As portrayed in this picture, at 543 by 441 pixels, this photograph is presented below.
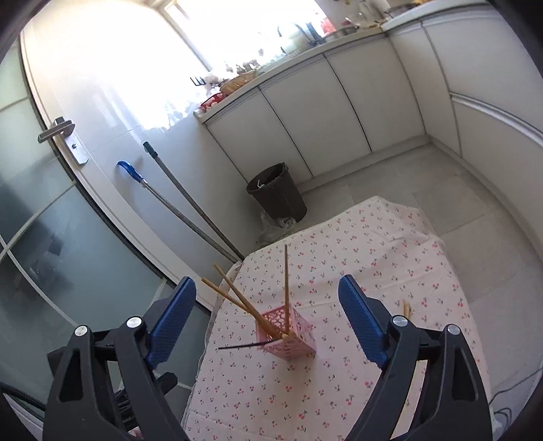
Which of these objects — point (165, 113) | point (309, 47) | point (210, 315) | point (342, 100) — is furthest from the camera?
point (309, 47)

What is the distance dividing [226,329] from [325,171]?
1054 mm

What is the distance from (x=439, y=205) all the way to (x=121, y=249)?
114.2 centimetres

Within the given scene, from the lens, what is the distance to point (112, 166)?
0.551 meters

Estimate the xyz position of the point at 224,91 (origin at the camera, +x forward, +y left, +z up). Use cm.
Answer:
(109.1, 27.1, 82.3)

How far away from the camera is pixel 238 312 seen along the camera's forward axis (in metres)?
0.540

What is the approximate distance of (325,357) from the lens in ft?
1.064

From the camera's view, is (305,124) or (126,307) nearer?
(126,307)

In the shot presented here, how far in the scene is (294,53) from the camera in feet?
3.612

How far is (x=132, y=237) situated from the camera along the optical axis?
18.20 inches

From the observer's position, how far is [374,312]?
0.256 feet

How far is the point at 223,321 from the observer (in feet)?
1.778

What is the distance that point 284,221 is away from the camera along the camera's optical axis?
1.114m

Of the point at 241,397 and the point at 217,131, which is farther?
the point at 217,131

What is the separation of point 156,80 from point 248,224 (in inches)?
40.50

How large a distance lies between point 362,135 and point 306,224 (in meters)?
0.617

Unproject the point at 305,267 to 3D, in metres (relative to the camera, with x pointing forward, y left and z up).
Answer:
(0.525, -0.096, -0.110)

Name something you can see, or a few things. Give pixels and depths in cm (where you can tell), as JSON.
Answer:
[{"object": "dark bin", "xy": [276, 191], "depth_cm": 105.3}, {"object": "holder", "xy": [288, 334]}, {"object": "thin dark stick", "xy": [241, 346], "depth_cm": 42.7}]
